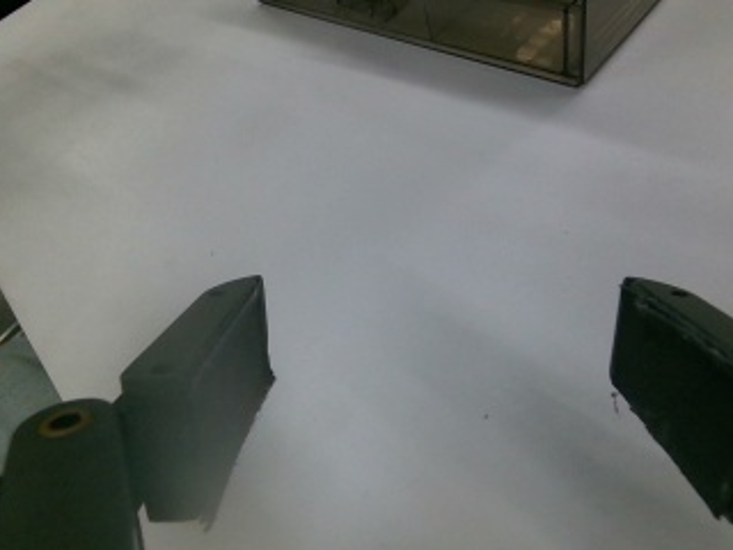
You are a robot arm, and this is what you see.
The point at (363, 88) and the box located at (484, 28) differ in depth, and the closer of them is the box located at (484, 28).
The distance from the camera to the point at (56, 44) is 39.6 cm.
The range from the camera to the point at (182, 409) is 6.7 cm.
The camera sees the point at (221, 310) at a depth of 8.6 cm.
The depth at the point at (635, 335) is 8.5 cm.
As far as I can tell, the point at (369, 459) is 14.4 cm from the camera.
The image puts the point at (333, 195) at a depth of 20.8 cm.
